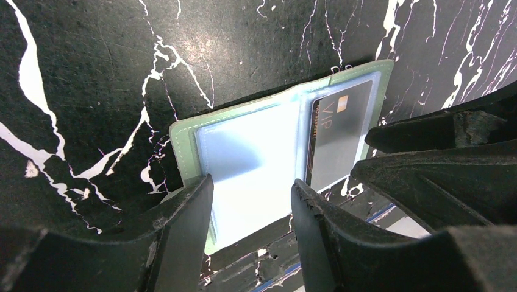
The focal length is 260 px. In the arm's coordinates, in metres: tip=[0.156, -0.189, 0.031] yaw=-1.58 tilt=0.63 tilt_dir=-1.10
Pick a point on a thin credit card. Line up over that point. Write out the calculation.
Thin credit card: pixel (338, 115)
Going straight down, the gripper lands at: (238, 168)
Offset right in the picture ≈ 0.075 m
Offset up in the picture ≈ 0.017 m
Picture right, in the arm's axes = (cos(yaw), sin(yaw)) = (cos(-1.58), sin(-1.58)) = (-0.009, -1.000)
Picture up, in the arm's axes = (-sin(yaw), cos(yaw)) = (1.000, -0.009)
Move = offset right × picture right + offset up × picture up = 0.075 × (-0.009, -1.000) + 0.017 × (1.000, -0.009) = (0.016, -0.075) m
Target = tip + move = (0.156, -0.189) + (0.016, -0.075) = (0.172, -0.264) m
Length of the move = √(0.016² + (-0.075)²) = 0.077 m
Lined up before the move (within 0.02 m)? 0.077 ≥ 0.02, so no
